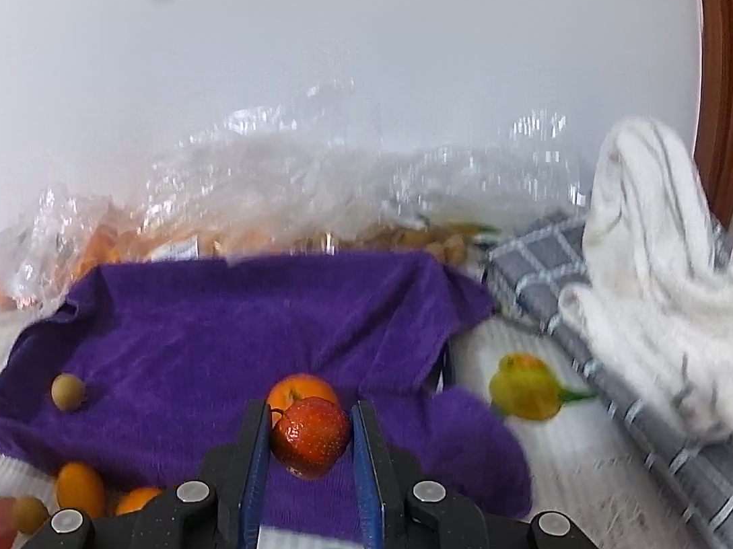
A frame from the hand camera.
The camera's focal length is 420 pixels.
[INFO] width of the small red strawberry-like fruit near (x=311, y=434): 19 mm
[INFO] further back: the small red strawberry-like fruit near (x=311, y=434) or the towel near (x=169, y=346): the towel
